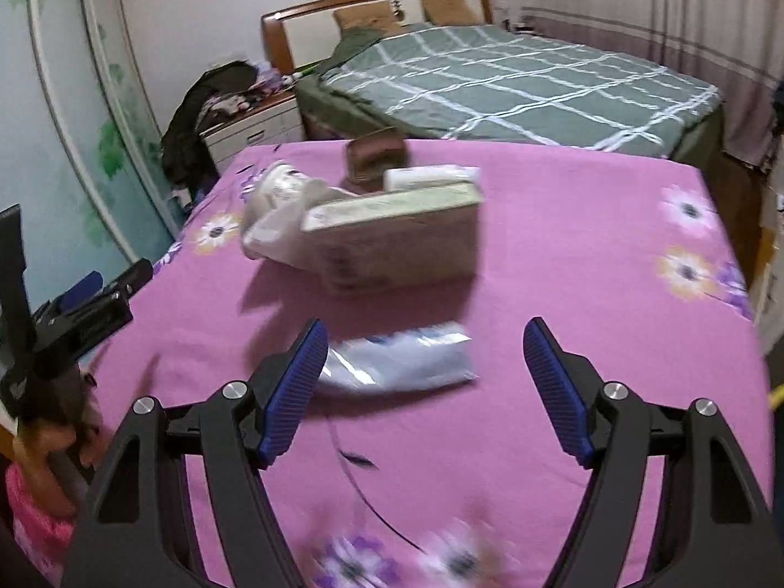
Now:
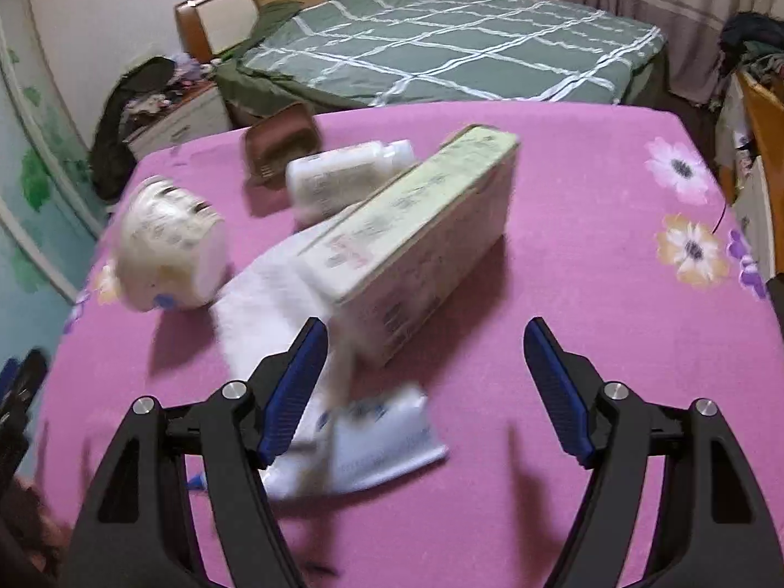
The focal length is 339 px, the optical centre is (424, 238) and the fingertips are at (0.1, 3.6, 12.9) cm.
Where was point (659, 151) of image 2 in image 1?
[673, 195]
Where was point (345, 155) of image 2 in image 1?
[429, 171]
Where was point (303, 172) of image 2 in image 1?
[399, 178]
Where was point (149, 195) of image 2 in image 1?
[280, 172]
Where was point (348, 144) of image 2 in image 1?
[432, 164]
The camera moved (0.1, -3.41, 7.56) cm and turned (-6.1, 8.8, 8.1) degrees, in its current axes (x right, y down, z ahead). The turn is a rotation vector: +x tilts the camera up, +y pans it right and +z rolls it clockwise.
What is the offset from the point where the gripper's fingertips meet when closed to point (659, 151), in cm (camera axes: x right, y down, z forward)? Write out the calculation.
Same point in image 1: (673, 195)
Lens distortion: too large to triangulate
Depth ≈ 23.6 cm
Right of the camera ≈ 20.5 cm
Down from the camera ≈ -7.6 cm
From the fingertips = (right, down, depth) - fingertips = (20.5, -7.6, 23.6) - (0.1, 3.6, 12.9) = (20.4, -11.2, 10.7) cm
Would closing now pinch that exact spot? no
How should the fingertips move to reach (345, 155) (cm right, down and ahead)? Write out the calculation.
Same point in image 1: (429, 171)
Lens distortion: too large to triangulate
Depth ≈ 21.0 cm
Right of the camera ≈ -5.1 cm
Down from the camera ≈ -5.4 cm
From the fingertips = (right, down, depth) - fingertips = (-5.1, -5.4, 21.0) - (0.1, 3.6, 12.9) = (-5.2, -9.0, 8.1) cm
Would closing now pinch that exact spot? no
